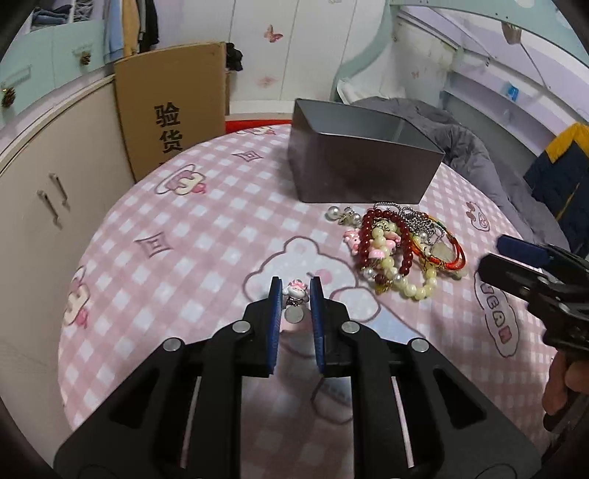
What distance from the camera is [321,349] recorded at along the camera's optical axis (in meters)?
0.072

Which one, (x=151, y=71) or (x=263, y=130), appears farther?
(x=151, y=71)

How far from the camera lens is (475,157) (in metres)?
0.752

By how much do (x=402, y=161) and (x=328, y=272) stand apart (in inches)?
4.72

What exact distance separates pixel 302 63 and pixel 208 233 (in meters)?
1.559

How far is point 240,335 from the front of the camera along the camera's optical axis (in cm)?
7.3

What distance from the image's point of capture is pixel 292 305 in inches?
4.95

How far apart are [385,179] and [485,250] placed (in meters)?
0.155

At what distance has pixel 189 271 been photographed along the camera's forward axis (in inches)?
5.45

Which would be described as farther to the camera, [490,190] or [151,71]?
[490,190]

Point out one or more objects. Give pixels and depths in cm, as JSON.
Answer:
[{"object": "round metal tag", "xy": [294, 315], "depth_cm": 12.3}, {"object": "cardboard box", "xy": [173, 107], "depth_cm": 68.1}, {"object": "open grey box", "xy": [362, 167], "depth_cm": 18.5}, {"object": "pink checked tablecloth", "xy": [191, 258], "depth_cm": 14.6}]

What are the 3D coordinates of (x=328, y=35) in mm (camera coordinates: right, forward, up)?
(216, 1110, 1293)

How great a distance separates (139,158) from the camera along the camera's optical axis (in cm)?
77.5

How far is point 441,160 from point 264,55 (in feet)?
4.803

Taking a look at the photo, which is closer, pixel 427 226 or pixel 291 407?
pixel 291 407

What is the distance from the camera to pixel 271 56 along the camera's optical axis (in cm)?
116.7

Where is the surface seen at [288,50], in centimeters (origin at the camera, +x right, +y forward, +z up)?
(-5.0, 115.8, 116.0)

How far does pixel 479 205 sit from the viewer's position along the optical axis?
0.859 ft
